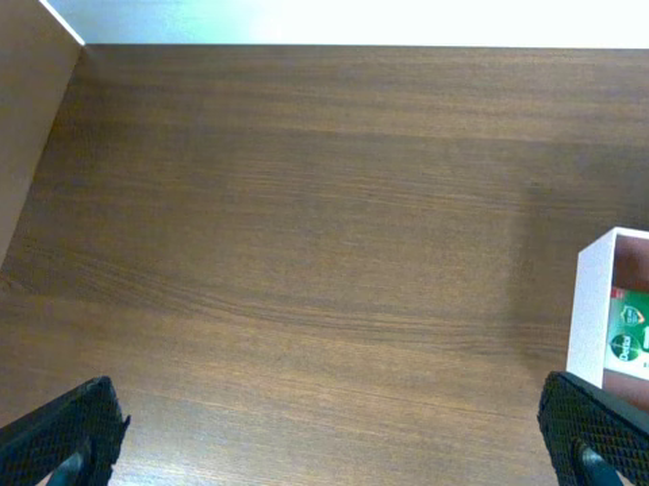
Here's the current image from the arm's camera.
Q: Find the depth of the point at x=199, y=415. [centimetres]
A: 52.3 cm
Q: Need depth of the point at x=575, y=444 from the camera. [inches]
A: 3.2 in
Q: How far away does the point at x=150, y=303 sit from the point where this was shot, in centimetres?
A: 57.9 cm
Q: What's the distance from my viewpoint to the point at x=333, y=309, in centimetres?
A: 53.3 cm
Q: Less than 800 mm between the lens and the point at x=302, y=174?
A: yes
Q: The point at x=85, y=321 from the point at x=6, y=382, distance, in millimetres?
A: 128 mm
